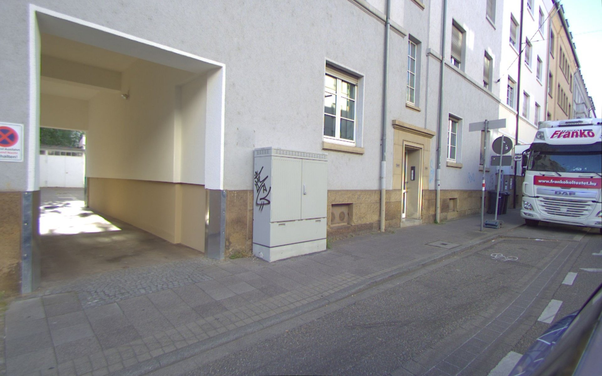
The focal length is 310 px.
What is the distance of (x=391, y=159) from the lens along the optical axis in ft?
28.5

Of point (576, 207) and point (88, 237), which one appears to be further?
point (576, 207)

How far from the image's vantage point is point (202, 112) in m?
5.56

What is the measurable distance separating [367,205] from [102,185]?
922cm

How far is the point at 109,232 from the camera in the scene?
7.15 meters

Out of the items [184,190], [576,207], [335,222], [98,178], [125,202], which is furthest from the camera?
[98,178]

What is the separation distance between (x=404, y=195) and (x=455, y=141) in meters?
4.16

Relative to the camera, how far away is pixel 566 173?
10089mm

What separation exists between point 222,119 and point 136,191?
4.53 metres

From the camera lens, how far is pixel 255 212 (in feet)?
18.0

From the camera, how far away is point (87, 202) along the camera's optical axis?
1263 cm

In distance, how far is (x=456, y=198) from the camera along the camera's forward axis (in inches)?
484

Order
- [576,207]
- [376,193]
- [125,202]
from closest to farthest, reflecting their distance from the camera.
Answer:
[376,193]
[125,202]
[576,207]

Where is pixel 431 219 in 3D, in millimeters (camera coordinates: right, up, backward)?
(4514, -1126, -10468)

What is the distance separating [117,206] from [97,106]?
13.6ft

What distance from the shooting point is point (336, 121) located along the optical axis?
7241 millimetres

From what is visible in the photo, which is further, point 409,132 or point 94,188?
point 94,188

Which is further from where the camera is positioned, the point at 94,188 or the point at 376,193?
the point at 94,188

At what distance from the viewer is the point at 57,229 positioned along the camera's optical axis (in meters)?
7.23

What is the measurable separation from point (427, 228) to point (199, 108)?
700cm

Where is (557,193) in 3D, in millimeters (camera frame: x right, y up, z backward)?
(8556, -297, -10218)

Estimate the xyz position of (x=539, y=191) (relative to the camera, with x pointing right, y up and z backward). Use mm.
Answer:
(8235, -230, -10572)

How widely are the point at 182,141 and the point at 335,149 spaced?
3244mm
